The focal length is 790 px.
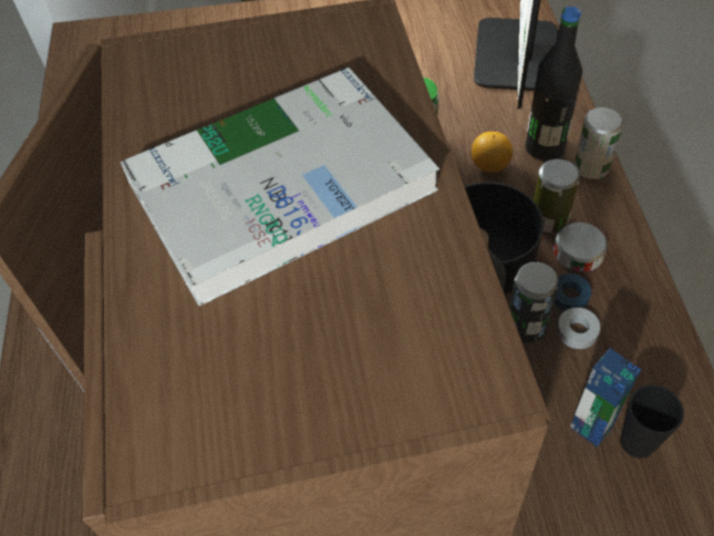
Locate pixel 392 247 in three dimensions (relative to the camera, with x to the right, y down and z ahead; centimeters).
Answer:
(2.9, -1.7, 64.3)

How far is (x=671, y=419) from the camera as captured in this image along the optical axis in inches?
42.13

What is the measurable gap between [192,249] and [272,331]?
9.1 cm

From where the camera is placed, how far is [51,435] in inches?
46.87

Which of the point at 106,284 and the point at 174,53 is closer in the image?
the point at 106,284

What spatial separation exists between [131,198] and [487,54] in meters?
1.119

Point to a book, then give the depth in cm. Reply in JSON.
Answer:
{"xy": [277, 182], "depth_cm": 65.5}

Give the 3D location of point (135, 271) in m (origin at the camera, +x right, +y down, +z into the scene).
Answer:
(-0.177, 0.003, 0.642)

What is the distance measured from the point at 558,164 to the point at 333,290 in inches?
30.70

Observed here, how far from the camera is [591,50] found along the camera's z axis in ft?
9.042

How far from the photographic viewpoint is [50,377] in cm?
124.9

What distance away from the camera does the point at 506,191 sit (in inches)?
51.73

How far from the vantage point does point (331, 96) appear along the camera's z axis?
71.2 cm

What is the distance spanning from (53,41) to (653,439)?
4.760ft

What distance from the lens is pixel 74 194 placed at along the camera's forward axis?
0.809 meters

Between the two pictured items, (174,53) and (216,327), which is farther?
(174,53)

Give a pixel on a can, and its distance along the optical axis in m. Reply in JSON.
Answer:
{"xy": [598, 143], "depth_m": 1.351}

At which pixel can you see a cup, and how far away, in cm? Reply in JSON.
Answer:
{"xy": [654, 416], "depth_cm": 110.6}

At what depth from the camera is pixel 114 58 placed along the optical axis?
0.800 metres

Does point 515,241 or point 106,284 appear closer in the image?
point 106,284

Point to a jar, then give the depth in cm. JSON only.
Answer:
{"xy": [533, 300], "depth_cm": 113.9}
